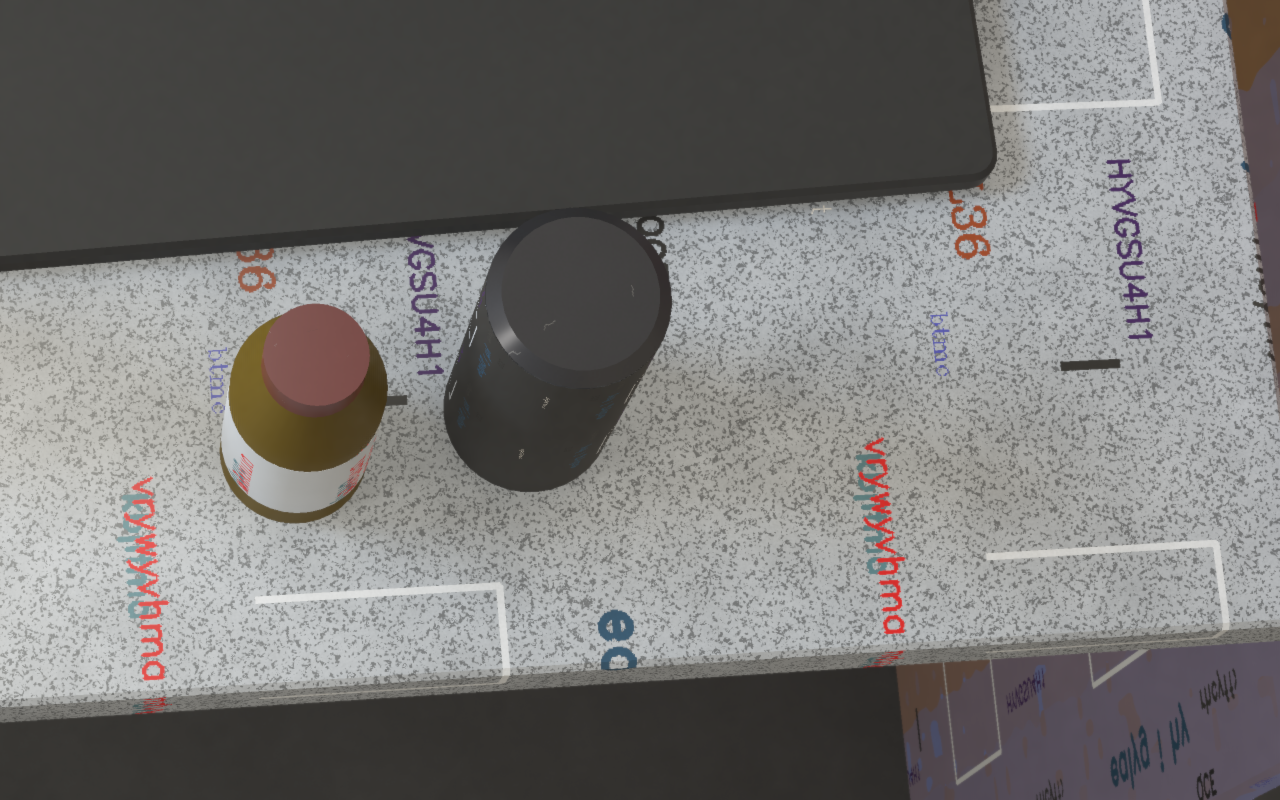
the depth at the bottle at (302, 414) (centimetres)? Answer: The camera is 108.4 cm from the bottle at (302, 414).
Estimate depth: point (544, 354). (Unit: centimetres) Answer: It's 106.5 cm away.
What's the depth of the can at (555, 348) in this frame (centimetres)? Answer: About 106.6 cm from the camera.
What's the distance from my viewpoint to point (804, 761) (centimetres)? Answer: Looks like 206.6 cm.
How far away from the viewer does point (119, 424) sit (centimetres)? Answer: I'd estimate 118.0 cm.
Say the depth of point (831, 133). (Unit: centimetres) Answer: It's 122.5 cm away.
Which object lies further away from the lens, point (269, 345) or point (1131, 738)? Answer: Point (1131, 738) lies farther out.
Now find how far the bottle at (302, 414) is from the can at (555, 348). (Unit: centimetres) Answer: Looks like 7.7 cm.
